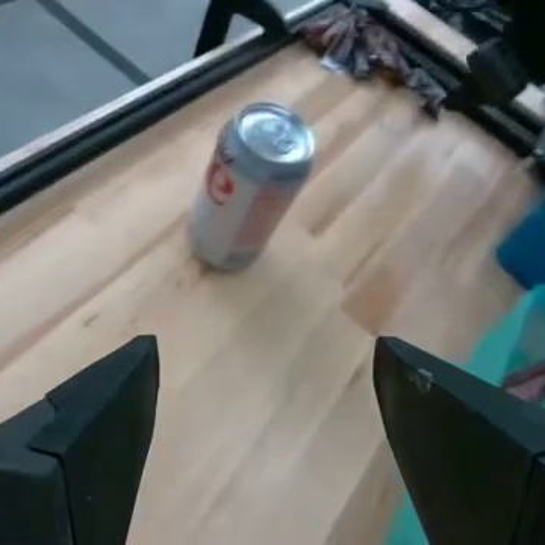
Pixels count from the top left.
Question: I'm curious how wide the silver drink can is. (Unit: m) Answer in a sentence.
Answer: Side to side, the width of the silver drink can is about 0.060 m.

Question: What's the biggest dimension of the silver drink can? (Unit: m) Answer in a sentence.
Answer: At its longest, the silver drink can measures roughly 0.128 m.

Question: What's the camera depth reading for the silver drink can? (Unit: m) Answer in a sentence.
Answer: Judging by eye, the silver drink can is 0.299 m from the camera.

